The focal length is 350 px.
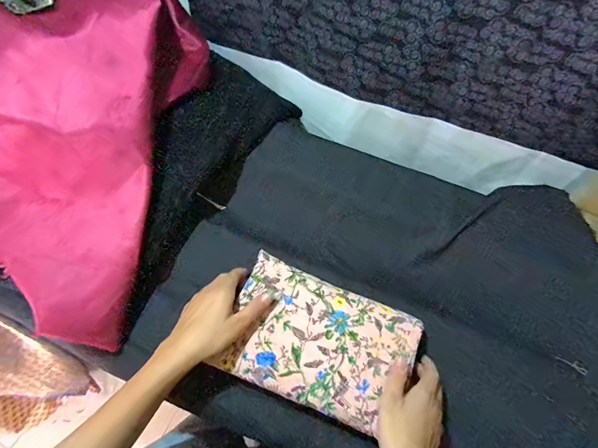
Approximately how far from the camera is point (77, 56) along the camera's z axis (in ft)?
1.474

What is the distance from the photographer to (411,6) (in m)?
0.569

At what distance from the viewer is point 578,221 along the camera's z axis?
59.2 centimetres

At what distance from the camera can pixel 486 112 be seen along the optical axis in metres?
0.674

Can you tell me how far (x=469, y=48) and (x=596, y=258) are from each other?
390 mm

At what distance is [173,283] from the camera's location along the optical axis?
1.636 ft

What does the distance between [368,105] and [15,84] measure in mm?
653

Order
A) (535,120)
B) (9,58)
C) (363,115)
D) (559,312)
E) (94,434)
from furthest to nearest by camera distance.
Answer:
(363,115)
(535,120)
(559,312)
(9,58)
(94,434)

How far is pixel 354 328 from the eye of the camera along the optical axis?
0.428m

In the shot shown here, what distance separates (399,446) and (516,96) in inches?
23.78

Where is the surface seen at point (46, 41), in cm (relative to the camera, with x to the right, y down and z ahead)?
(-33.1, -23.9, 43.8)

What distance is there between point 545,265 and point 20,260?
738 mm

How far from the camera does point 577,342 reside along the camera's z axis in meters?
0.495

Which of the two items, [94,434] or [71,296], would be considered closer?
[94,434]

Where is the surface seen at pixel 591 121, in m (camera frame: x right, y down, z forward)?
(0.503, -0.177, 0.614)

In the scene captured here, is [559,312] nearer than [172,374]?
No

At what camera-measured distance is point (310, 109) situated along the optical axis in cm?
82.8

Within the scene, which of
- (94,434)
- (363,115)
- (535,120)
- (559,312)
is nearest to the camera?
(94,434)

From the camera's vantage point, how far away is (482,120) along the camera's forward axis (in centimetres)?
69.4

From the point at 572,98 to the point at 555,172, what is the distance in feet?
0.580

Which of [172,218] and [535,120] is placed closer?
[172,218]

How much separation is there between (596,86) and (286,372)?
0.650 m

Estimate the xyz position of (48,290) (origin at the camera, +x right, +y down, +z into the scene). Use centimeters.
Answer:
(-31.4, 8.3, 42.6)
